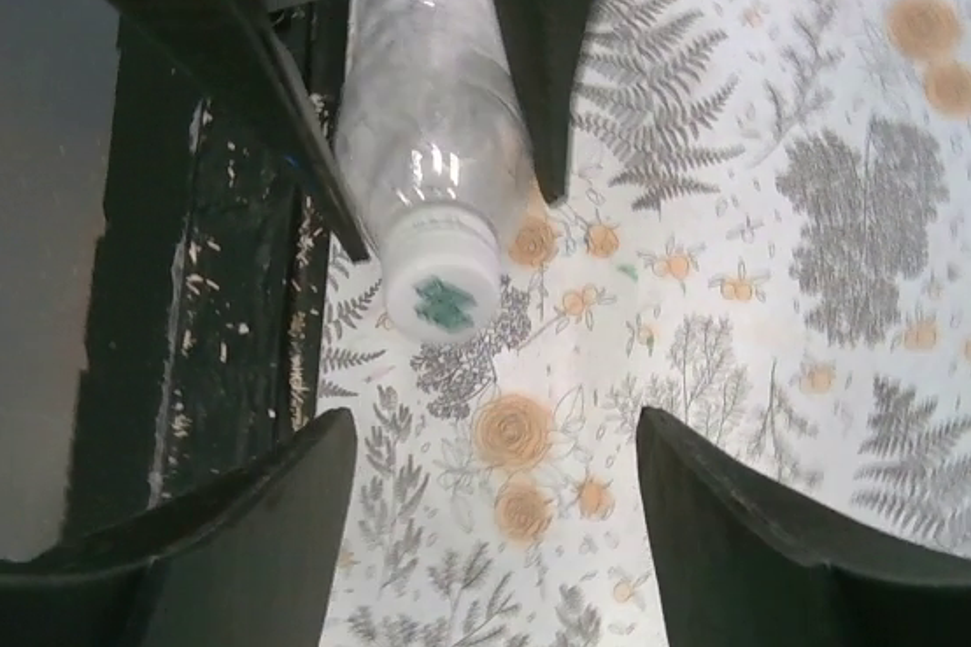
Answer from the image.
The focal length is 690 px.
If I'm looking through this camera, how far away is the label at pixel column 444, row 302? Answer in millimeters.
Close to 169 millimeters.
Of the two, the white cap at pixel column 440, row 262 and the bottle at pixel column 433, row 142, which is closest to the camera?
Going with the white cap.
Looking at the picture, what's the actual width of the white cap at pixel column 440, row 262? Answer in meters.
It measures about 0.028 meters.
